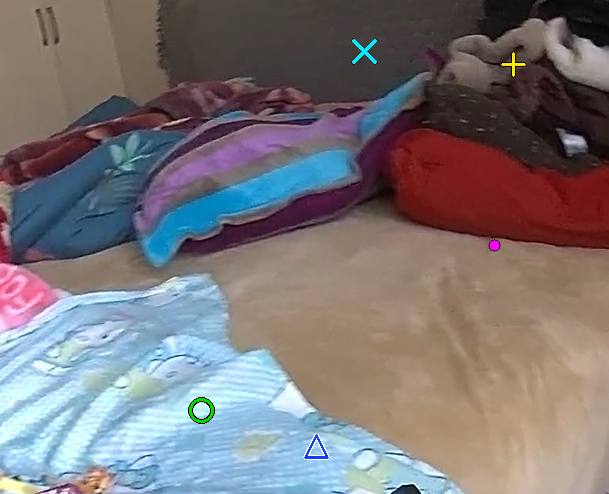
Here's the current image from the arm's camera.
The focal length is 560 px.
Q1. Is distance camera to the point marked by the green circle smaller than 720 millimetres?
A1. yes

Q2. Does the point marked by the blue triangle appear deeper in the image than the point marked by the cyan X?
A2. no

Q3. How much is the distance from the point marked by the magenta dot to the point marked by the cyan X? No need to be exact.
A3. 1023 millimetres

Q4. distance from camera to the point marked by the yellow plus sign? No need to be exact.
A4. 853 millimetres

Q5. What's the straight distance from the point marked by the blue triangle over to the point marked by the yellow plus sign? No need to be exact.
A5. 743 millimetres

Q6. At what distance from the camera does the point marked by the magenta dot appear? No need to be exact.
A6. 754 millimetres

